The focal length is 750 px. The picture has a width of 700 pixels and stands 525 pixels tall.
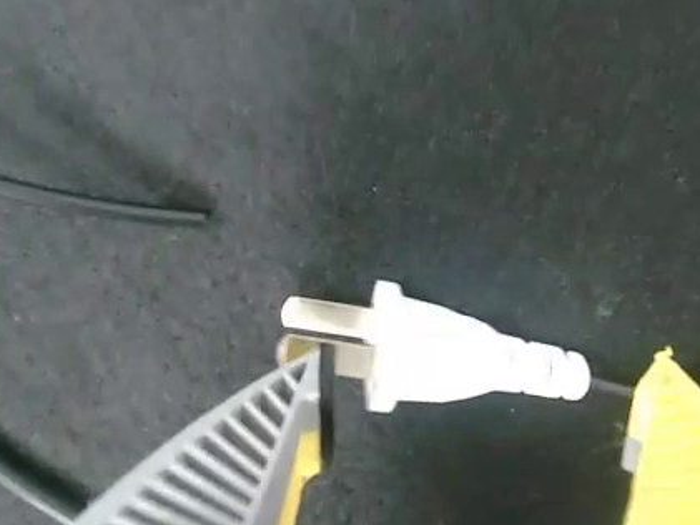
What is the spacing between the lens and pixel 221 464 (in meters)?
0.10

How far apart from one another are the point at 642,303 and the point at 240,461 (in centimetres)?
7.7

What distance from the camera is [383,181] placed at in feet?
0.42

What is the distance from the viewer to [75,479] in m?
0.14

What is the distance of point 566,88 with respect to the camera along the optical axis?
4.90 inches

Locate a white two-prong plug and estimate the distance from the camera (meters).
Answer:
[438, 353], 0.133 meters

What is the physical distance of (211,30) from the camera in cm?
12.3

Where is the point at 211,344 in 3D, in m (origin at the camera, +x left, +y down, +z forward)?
(0.025, 0.015, 0.136)

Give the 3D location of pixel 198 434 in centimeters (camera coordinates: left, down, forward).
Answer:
(2.1, 2.3, 10.4)

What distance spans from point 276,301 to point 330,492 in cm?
3.9

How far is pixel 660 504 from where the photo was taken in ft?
0.31

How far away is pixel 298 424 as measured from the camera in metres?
0.11

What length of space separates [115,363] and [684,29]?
11.3cm

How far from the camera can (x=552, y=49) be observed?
0.12 m
